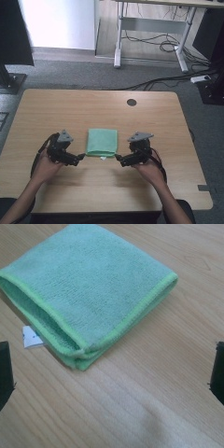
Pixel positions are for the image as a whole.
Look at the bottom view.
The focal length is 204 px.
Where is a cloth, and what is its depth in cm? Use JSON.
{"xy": [86, 289], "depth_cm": 17.2}
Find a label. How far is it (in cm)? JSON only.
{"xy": [32, 336], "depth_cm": 17.2}
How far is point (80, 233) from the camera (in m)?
0.20
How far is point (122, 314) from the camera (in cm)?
16.3
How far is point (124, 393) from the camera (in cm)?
14.9
